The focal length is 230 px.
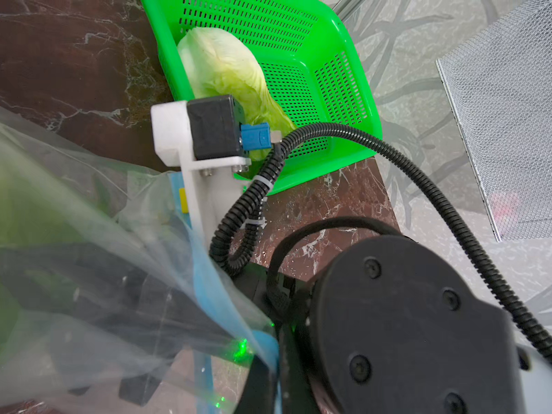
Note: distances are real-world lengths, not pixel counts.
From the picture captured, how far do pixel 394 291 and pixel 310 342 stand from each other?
0.03 m

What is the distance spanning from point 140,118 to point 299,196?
257mm

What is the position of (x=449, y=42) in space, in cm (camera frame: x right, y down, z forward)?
(37.5, -33.3, 49.0)

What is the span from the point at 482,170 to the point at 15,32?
2.257ft

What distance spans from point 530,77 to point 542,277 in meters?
0.38

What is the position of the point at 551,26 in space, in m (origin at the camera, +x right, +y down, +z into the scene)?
(0.457, -0.280, 0.372)

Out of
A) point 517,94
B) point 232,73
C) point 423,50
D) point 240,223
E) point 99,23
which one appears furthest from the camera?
point 423,50

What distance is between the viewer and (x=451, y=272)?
78 mm

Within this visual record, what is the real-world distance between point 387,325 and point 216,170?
11.7cm

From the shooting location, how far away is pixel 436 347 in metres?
0.07

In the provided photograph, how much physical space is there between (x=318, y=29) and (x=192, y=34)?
0.881 ft

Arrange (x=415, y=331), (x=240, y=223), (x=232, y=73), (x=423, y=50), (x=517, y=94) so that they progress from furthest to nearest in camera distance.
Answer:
(x=423, y=50) → (x=517, y=94) → (x=232, y=73) → (x=240, y=223) → (x=415, y=331)

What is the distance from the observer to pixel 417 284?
7.5 centimetres

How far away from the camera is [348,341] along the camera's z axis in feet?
0.22

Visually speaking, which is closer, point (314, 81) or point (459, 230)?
point (459, 230)

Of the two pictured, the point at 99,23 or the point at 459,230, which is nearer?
the point at 459,230

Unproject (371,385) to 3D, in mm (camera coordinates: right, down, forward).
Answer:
(26, 45, 63)

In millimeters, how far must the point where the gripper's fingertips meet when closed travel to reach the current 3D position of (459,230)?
109

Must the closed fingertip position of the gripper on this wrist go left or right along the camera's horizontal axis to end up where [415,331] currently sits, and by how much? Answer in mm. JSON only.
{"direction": "right", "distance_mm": 40}

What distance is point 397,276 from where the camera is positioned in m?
0.08

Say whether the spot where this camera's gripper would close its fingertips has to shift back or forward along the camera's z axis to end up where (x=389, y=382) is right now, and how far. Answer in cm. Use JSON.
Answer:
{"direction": "back", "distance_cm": 3.2}

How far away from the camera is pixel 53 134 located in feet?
0.76

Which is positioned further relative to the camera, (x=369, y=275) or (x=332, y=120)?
(x=332, y=120)

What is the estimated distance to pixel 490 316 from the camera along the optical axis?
74 mm

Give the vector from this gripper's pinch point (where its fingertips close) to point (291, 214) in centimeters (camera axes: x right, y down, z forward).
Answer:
(2.3, -3.8, 29.7)

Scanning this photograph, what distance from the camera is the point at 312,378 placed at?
0.227 ft

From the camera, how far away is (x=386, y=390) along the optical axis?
63 millimetres
